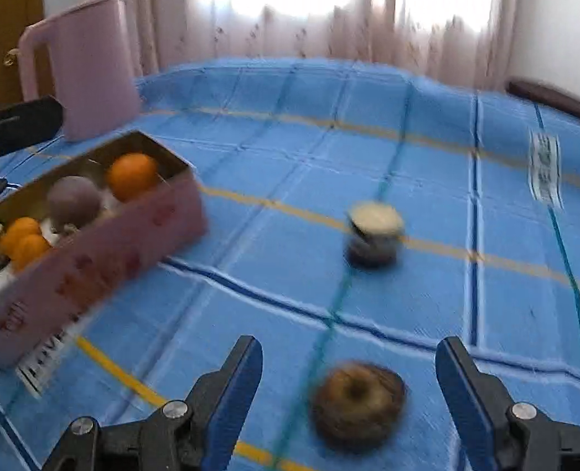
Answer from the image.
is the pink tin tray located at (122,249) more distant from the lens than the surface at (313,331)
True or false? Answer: true
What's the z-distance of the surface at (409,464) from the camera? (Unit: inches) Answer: about 4 inches
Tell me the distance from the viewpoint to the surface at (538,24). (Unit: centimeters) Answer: about 150 centimeters
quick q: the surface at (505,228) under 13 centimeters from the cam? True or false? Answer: false
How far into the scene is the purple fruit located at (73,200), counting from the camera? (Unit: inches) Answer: about 9 inches
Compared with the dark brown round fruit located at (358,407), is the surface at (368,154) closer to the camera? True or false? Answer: false
